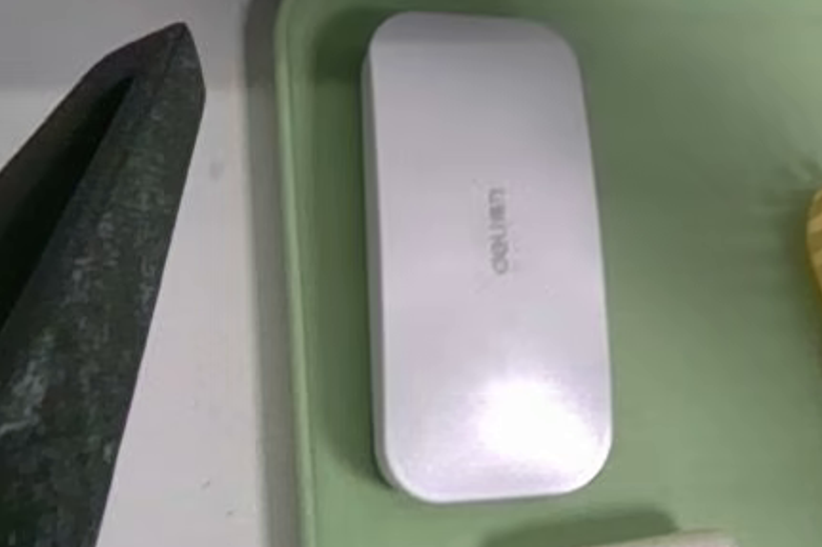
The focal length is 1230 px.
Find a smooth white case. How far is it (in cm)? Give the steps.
Position in the image: (479, 153)
Edge pixels: (478, 18), (496, 498)
Apparent size = sqrt((496 - 478)^2 + (498 - 18)^2) = 480 px
Physical size ≈ 12.9 cm
Distance = focal length * physical size / apparent size = 1230 * 12.9 / 480 = 33.1 cm
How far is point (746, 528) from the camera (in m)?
0.35
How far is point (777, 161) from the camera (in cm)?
40.2
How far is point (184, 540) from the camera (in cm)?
30.3
